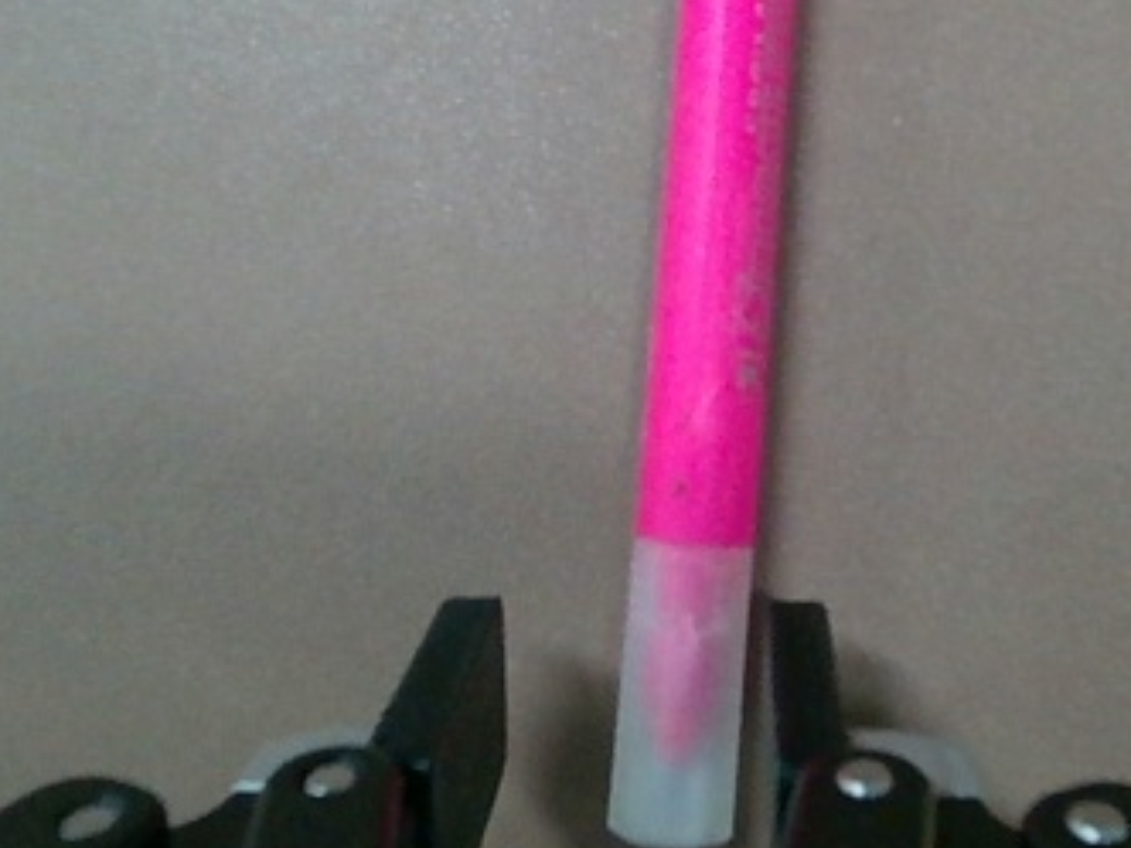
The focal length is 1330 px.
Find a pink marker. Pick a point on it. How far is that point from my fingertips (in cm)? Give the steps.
Where the fingertips would meet: at (628, 731), depth ≈ 16.4 cm
Pink marker: at (734, 287), depth ≈ 16.7 cm
Ahead = object depth − fingertip depth = 16.7 − 16.4 = 0.3 cm
Right of the fingertips ≈ 1.3 cm
Down from the fingertips ≈ -5.5 cm
Total distance = √(ahead² + right² + down²) = √(0.3² + 1.3² + (-5.5)²) = 5.7 cm
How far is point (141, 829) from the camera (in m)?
0.109
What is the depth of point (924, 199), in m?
0.176
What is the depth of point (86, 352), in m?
0.192
